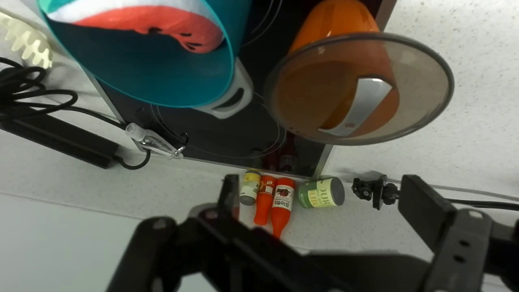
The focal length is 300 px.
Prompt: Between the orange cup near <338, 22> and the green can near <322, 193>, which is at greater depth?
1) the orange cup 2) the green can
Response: 2)

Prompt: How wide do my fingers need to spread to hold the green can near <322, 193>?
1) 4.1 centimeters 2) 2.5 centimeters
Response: 1)

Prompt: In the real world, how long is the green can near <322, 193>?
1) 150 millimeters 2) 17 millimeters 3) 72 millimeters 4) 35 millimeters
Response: 3)

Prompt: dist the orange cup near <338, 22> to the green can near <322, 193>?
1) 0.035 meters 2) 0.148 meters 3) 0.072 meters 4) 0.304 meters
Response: 4)

